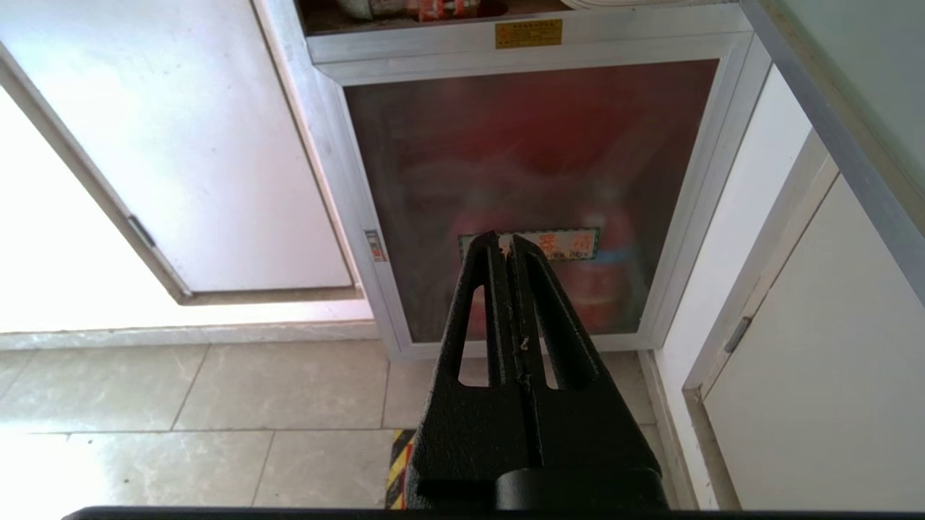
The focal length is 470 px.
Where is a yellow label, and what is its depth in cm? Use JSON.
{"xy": [535, 33], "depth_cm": 65.6}
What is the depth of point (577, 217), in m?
0.895
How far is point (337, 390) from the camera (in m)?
1.357
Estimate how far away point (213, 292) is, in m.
1.385
